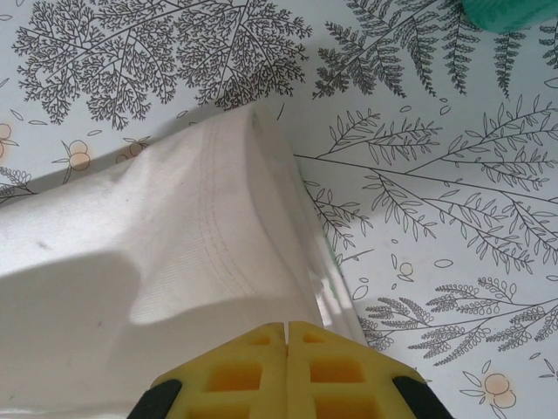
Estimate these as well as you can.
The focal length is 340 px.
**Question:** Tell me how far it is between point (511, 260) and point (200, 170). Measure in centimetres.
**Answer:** 14.3 centimetres

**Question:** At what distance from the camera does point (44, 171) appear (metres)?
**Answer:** 0.171 metres

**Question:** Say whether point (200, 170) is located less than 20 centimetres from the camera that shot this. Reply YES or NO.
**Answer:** YES

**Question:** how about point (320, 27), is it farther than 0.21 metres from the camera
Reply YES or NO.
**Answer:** NO

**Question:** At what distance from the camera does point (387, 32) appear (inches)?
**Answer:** 5.9 inches

